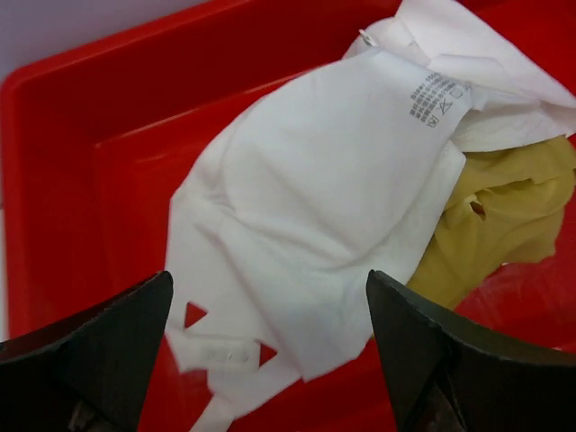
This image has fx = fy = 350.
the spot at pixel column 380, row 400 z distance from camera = 21.3 centimeters
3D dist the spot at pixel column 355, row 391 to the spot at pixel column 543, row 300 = 13.1 centimeters
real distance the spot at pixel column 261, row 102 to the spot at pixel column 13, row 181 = 15.8 centimeters
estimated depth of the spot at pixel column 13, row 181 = 20.6 centimeters
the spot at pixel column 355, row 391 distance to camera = 21.7 centimeters
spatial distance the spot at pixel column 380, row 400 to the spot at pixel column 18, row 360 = 19.9 centimeters
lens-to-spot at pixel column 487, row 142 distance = 18.7 centimeters
